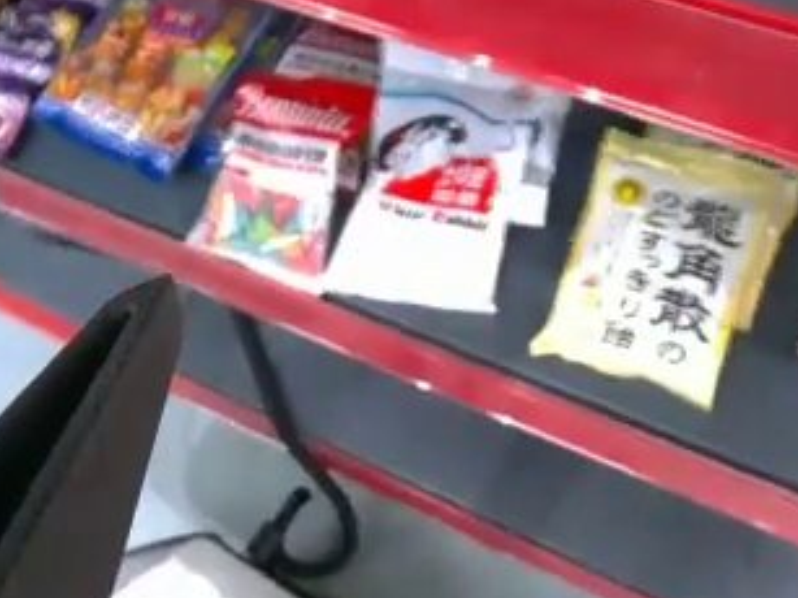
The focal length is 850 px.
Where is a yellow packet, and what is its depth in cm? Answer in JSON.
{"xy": [687, 217], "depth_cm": 62.4}
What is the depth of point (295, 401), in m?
1.10
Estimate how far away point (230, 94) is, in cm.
74.1
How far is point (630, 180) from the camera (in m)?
0.64
